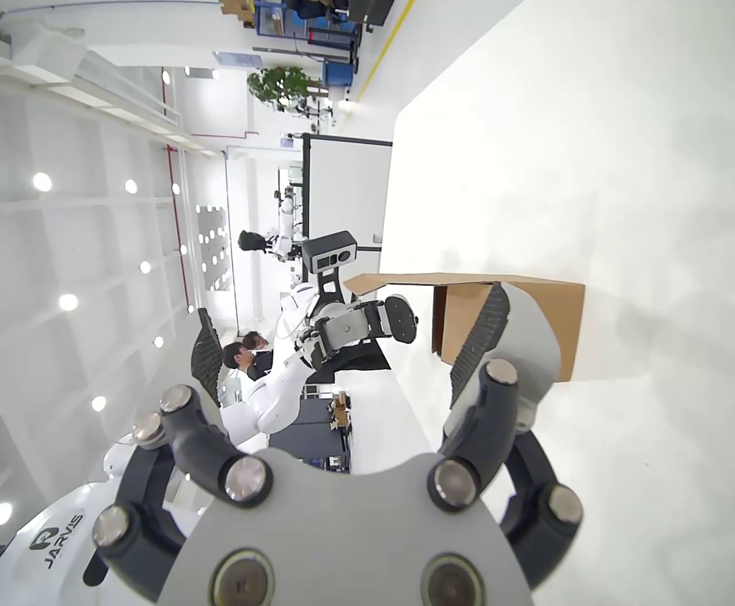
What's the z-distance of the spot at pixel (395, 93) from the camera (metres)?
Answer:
2.522 metres
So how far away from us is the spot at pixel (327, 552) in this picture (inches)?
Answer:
1.9 inches
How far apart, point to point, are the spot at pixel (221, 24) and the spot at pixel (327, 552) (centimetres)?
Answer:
551.0 centimetres
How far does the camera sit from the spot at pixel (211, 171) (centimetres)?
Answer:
589.6 centimetres
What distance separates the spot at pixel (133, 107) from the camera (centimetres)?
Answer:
418.2 centimetres
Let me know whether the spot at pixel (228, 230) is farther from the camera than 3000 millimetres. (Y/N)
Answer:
Y
